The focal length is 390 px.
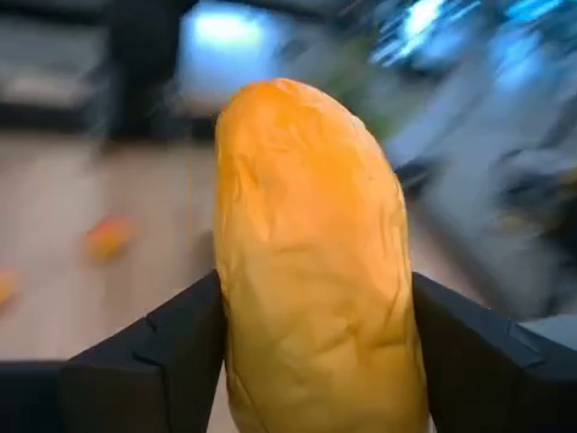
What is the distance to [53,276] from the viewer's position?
345 mm

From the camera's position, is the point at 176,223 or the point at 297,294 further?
the point at 176,223

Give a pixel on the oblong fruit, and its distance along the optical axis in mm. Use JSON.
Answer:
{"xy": [313, 251], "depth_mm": 89}

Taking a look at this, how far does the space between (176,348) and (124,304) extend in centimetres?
30.7

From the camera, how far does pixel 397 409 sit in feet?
0.267

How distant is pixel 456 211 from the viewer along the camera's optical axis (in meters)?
2.023

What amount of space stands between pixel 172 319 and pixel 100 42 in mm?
482

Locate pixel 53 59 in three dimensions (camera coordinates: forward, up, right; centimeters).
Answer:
(64.1, 25.8, -38.6)

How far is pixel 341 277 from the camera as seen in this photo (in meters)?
0.088

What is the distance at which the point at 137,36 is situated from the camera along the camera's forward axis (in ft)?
1.483

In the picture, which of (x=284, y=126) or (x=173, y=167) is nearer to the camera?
(x=284, y=126)

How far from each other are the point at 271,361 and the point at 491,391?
43 mm

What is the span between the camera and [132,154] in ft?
1.678

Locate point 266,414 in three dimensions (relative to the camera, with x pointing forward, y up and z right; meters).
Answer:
(0.085, -0.043, -0.005)

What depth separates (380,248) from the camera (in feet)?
0.301

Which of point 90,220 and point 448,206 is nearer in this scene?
point 90,220

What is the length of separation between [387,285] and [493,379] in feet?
0.092

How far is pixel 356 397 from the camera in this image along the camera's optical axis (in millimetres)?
81
